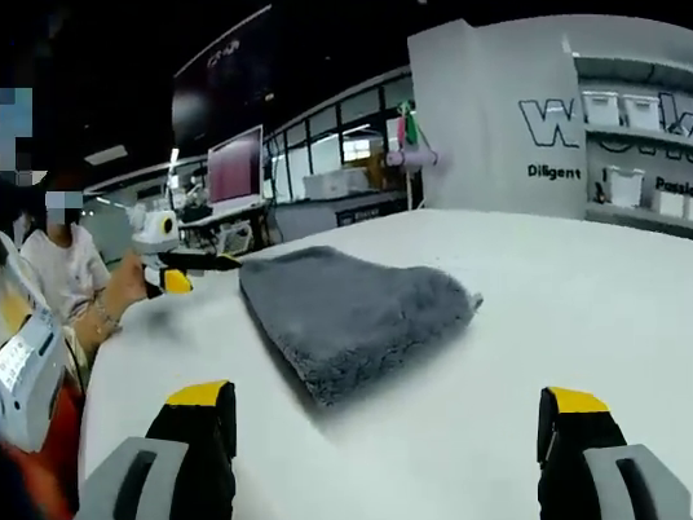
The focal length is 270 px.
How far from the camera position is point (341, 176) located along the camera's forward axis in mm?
2359

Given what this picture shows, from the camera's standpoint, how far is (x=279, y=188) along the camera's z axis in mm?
6182

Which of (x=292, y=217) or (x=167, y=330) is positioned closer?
(x=167, y=330)

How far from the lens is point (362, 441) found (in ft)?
0.499

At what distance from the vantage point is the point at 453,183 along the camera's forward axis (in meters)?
2.480

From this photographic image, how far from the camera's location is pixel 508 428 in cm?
13.1

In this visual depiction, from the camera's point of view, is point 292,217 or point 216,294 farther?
point 292,217

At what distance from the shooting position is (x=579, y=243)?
0.447 meters

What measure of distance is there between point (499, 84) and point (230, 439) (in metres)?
2.884

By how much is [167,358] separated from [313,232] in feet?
7.678

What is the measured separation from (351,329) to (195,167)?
267.31 inches

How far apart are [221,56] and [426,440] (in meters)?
1.061

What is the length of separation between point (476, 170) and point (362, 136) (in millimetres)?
2262

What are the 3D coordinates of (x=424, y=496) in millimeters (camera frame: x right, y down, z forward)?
(38, 130, 104)

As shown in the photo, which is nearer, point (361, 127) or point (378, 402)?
point (378, 402)

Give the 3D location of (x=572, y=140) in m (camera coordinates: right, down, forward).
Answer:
(1.904, -1.071, 1.592)

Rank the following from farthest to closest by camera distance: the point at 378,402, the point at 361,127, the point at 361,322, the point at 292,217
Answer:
1. the point at 361,127
2. the point at 292,217
3. the point at 361,322
4. the point at 378,402

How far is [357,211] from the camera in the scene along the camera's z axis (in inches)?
95.81

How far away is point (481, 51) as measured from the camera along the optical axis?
1.842 metres

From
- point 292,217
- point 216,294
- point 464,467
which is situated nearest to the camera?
point 464,467

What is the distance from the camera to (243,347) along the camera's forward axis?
28.8 centimetres

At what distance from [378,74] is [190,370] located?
13.726ft

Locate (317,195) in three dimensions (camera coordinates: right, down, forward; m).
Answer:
(-0.279, -0.597, 2.512)
